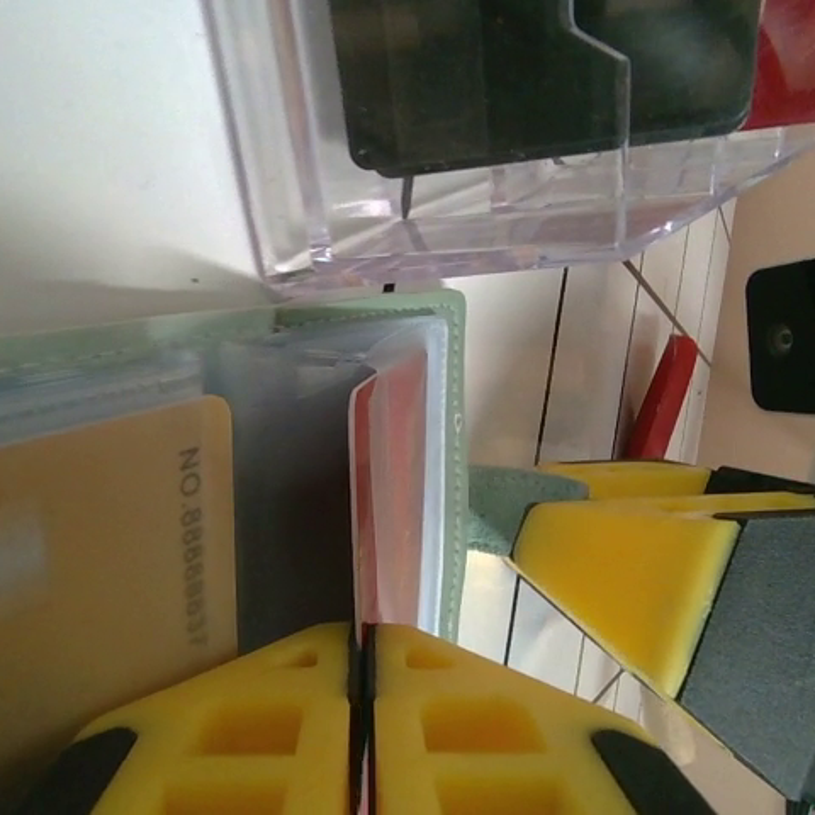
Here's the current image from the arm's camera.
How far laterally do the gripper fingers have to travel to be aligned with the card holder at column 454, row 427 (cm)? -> Right by 1.9 centimetres
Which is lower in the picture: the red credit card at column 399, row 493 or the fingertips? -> The fingertips
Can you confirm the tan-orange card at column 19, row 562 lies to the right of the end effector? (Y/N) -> N
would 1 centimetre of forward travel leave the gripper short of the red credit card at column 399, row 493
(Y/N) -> Y
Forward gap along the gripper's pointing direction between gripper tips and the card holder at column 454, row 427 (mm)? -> Roughly 54 millimetres
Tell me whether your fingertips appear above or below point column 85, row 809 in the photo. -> Above
